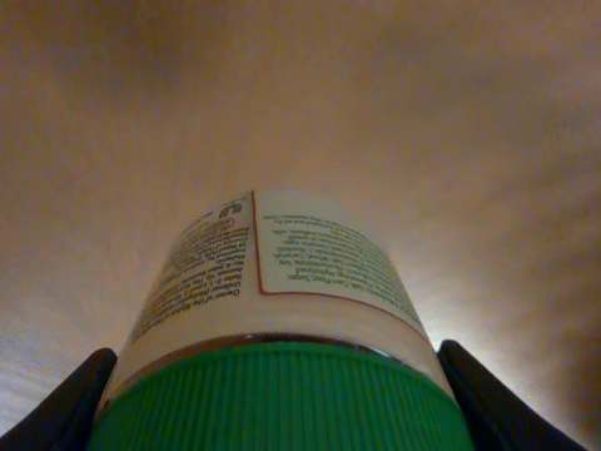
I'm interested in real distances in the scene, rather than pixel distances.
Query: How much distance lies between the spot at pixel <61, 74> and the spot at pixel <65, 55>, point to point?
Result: ~0.008 metres
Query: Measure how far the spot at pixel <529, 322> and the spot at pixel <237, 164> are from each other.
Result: ~0.201 metres
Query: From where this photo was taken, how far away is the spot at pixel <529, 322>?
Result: ~0.249 metres
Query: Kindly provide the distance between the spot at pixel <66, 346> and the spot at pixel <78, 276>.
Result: ~0.039 metres
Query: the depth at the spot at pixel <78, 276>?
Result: ~0.198 metres
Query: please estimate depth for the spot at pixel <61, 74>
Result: ~0.176 metres
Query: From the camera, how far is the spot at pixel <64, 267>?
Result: ~0.196 metres
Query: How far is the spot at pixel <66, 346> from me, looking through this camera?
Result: ~0.206 metres
